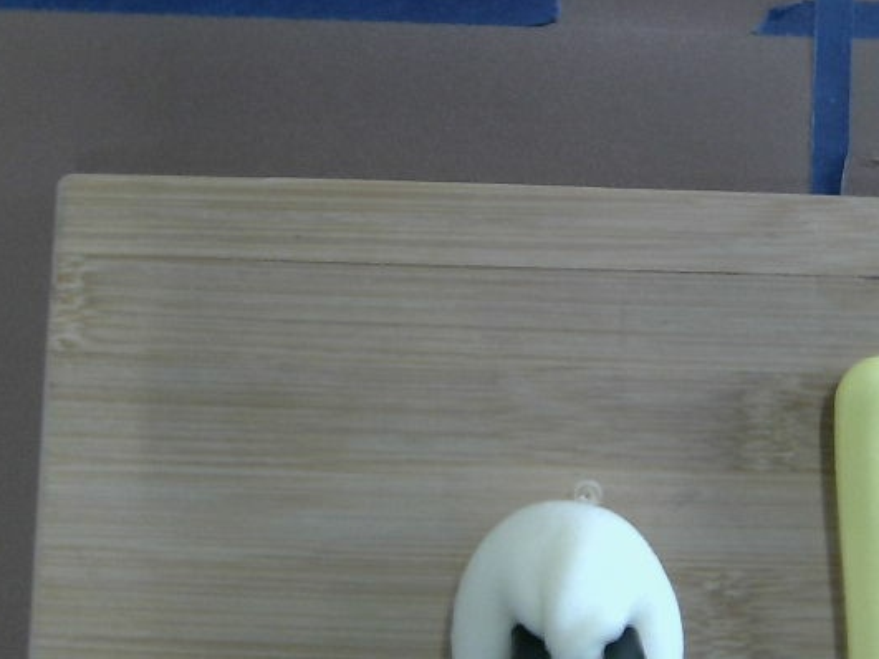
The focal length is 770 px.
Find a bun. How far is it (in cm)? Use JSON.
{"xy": [566, 578], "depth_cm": 15.1}
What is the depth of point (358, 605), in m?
0.175
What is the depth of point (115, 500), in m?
0.176
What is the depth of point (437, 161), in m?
0.196
